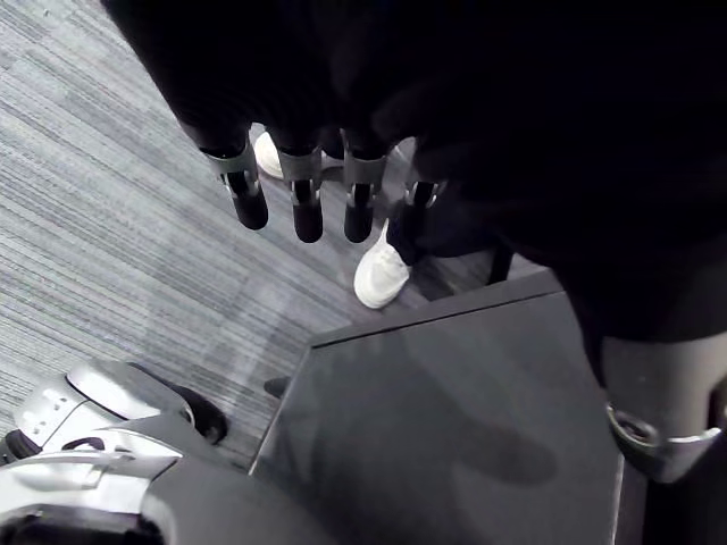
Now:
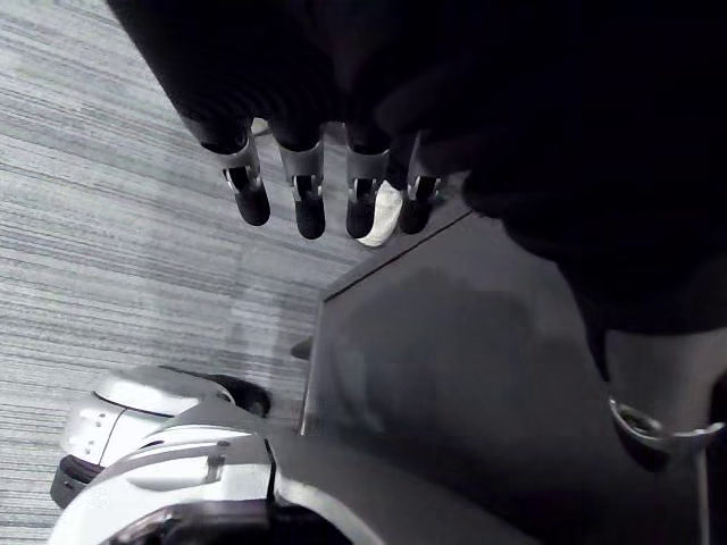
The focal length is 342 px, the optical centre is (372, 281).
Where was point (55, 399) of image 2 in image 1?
[17, 366]
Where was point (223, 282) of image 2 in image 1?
[221, 300]
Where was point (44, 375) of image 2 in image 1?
[16, 339]
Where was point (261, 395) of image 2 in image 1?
[220, 421]
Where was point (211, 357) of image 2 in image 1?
[186, 368]
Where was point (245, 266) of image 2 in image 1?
[247, 291]
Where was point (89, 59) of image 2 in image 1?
hidden
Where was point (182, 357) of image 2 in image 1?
[157, 360]
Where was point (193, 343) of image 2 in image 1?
[171, 350]
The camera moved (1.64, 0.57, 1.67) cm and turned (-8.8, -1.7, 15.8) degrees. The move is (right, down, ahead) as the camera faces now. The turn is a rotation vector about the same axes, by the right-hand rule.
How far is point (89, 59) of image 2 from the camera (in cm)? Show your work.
Same point in image 1: hidden, so can't triangulate
Depth by eye ≈ 54.2 cm
